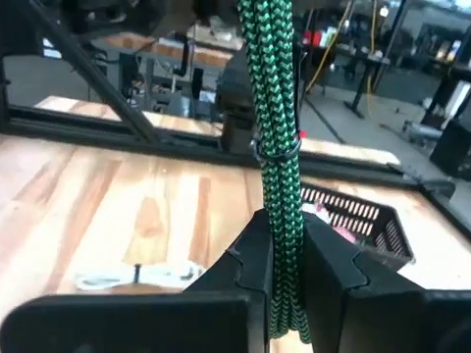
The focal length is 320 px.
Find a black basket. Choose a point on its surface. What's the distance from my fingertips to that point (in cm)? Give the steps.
Where the fingertips would meet: pixel (290, 229), depth ≈ 10.9 cm
Black basket: pixel (369, 219), depth ≈ 43.1 cm
Forward = object depth − fingertip depth = 43.1 − 10.9 = 32.2 cm
Right of the fingertips ≈ 13.8 cm
Down from the fingertips ≈ 4.1 cm
Straight-line distance = √(forward² + right² + down²) = √(32.2² + 13.8² + 4.1²) = 35.3 cm
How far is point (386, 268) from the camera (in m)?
0.069
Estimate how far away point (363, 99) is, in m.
4.624
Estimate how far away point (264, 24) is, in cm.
7.8
